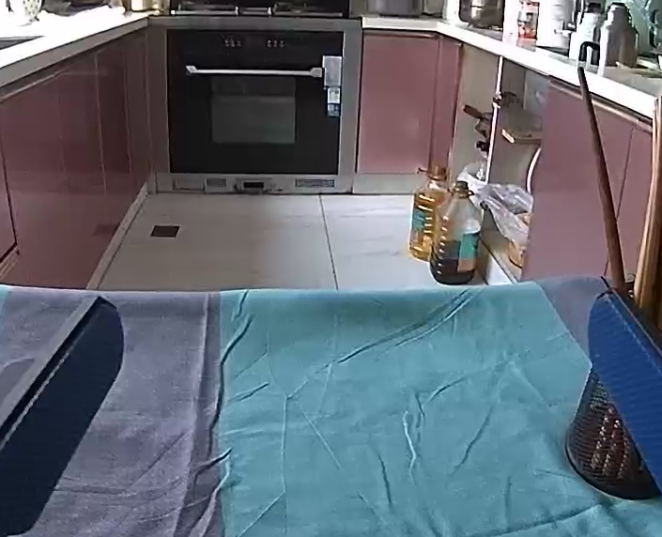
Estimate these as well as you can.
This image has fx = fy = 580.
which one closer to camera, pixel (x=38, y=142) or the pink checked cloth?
not visible
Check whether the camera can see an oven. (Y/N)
Y
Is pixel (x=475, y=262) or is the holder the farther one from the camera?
pixel (x=475, y=262)
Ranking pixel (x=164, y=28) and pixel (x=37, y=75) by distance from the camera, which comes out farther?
pixel (x=164, y=28)
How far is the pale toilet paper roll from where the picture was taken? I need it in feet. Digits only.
not in this picture
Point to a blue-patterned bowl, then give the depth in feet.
no blue-patterned bowl in this image
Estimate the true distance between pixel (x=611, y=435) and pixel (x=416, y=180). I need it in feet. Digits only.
7.7
